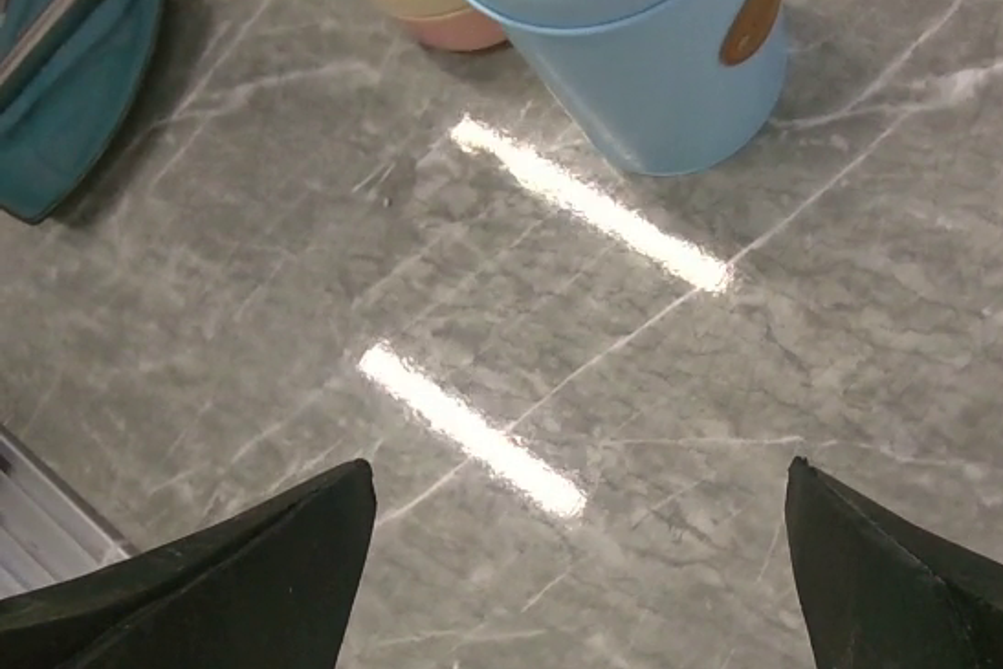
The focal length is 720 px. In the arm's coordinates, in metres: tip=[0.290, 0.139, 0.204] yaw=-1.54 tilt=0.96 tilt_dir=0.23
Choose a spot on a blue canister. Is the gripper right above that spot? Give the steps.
Blue canister: pixel (624, 46)
Spot straight below the gripper: (712, 454)
Gap right in the picture ≈ -0.006 m
Gap up in the picture ≈ 0.128 m
Picture right, in the arm's axes = (cos(yaw), sin(yaw)) = (cos(-1.54), sin(-1.54)) = (0.031, -1.000)
Picture up, in the arm's axes = (-sin(yaw), cos(yaw)) = (1.000, 0.031)
Move = gap right * picture right + gap up * picture up = -0.006 * (0.031, -1.000) + 0.128 * (1.000, 0.031) = (0.128, 0.010) m
New position = tip + move = (0.290, 0.139) + (0.128, 0.010) = (0.418, 0.149) m
Length of the move = sqrt(0.128^2 + 0.010^2) = 0.128 m
Lined up (within 0.02 m)? 0.128 >= 0.02, so no
